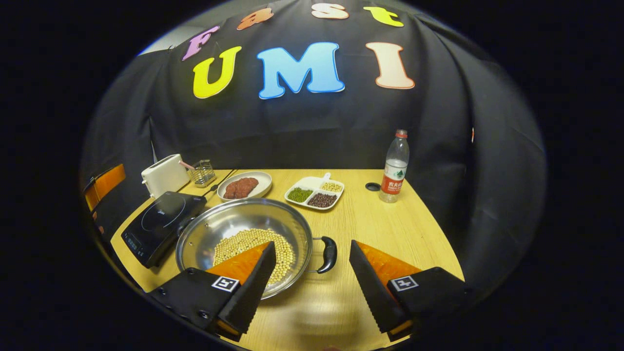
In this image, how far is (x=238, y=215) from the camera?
0.344 m

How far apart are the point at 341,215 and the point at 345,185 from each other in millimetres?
176

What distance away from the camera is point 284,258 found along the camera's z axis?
0.839 feet

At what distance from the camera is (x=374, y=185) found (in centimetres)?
54.3

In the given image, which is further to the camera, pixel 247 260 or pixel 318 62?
pixel 318 62

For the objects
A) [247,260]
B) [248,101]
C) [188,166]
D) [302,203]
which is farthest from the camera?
[248,101]

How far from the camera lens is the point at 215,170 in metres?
0.774

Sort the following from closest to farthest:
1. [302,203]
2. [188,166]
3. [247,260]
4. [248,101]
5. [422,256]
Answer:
[247,260] → [422,256] → [302,203] → [188,166] → [248,101]

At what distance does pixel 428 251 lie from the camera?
243 mm

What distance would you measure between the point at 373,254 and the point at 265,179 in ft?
1.812

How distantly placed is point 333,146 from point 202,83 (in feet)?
2.646

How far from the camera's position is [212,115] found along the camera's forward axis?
0.617m

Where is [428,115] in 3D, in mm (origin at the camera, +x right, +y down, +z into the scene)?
(511, -324, 501)

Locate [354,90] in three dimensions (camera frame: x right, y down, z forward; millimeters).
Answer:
(166, -407, 524)

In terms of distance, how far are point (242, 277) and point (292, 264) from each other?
191mm

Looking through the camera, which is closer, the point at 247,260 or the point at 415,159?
the point at 247,260

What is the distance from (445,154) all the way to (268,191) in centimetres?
82.6

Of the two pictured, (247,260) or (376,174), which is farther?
(376,174)

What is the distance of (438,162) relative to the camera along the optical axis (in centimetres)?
58.2

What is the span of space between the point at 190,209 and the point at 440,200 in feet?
3.622

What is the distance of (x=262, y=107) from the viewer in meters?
0.596

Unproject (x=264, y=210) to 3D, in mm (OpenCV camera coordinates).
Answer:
(-115, 82, 352)

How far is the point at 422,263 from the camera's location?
0.724 ft
